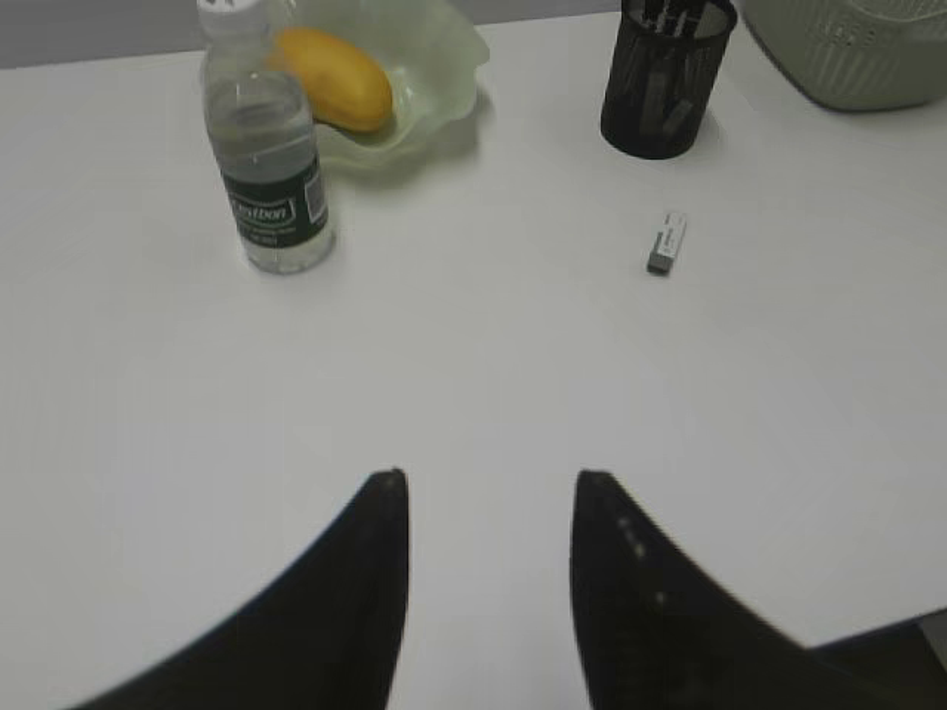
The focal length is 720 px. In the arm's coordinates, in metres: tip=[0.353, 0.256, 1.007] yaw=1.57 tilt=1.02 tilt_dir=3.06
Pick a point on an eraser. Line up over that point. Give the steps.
Eraser: pixel (666, 243)
Spot straight below the gripper: below the image
Offset right in the image ≈ 0.162 m
Offset up in the image ≈ 0.319 m
Image right, in the arm's axes = (cos(yaw), sin(yaw)) = (cos(1.57), sin(1.57)) = (0.001, 1.000)
Image up, in the arm's axes = (-sin(yaw), cos(yaw)) = (-1.000, 0.001)
Move = offset right × image right + offset up × image up = 0.162 × (0.001, 1.000) + 0.319 × (-1.000, 0.001) = (-0.319, 0.162) m
New position = tip + move = (0.353, 0.256) + (-0.319, 0.162) = (0.034, 0.418) m
Distance to move = √((-0.319)² + 0.162²) = 0.358 m
Lined up before the move (within 0.02 m)? 0.358 ≥ 0.02, so no
